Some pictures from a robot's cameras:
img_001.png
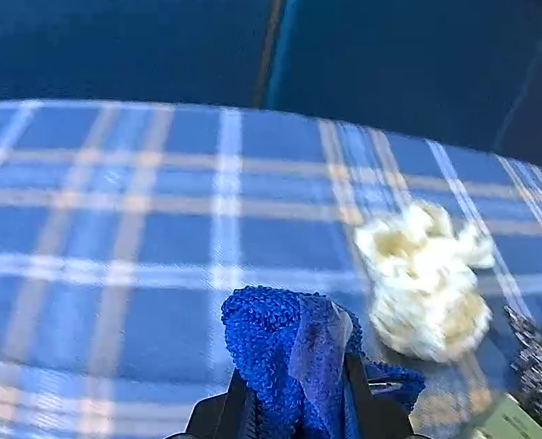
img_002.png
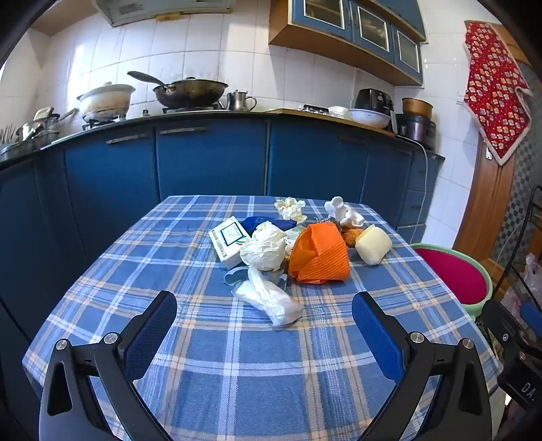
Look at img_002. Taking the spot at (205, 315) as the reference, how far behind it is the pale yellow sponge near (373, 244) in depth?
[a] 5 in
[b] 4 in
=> b
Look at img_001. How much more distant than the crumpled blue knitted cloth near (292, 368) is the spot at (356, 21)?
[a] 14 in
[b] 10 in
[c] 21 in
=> a
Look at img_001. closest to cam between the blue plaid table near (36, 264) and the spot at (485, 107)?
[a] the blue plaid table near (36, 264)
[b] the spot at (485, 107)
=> a
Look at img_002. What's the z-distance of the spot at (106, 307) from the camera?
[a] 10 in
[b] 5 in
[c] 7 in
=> c
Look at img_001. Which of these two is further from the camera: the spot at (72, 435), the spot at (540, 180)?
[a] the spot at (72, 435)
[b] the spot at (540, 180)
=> b
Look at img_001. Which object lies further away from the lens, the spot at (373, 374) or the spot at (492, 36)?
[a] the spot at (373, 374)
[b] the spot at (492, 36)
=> b
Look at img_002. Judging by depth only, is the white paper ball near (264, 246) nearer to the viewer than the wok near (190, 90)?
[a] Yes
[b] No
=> a
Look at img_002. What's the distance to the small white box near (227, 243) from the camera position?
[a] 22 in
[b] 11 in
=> b
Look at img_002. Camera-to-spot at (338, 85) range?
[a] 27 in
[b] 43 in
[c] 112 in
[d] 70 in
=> b
